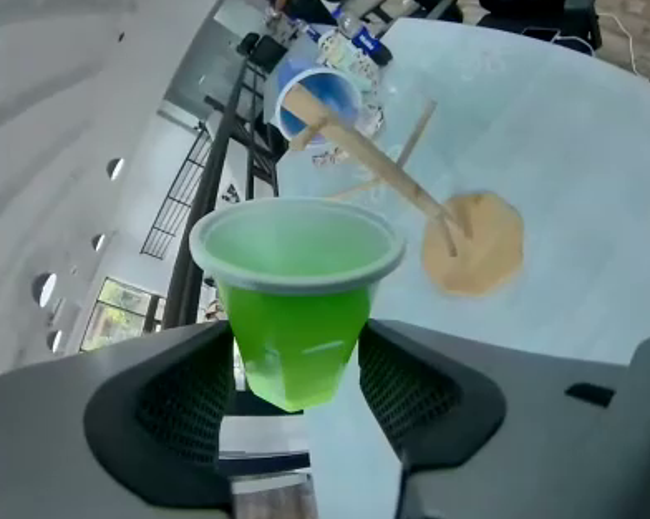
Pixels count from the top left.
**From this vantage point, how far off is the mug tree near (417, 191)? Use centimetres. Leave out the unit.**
24.9

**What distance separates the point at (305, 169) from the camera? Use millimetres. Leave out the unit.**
828

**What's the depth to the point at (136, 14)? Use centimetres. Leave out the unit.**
243.8

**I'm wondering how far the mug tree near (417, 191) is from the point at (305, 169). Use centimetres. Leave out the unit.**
64.8

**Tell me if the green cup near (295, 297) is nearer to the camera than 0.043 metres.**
No

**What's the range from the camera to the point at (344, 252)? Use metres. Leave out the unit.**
0.102

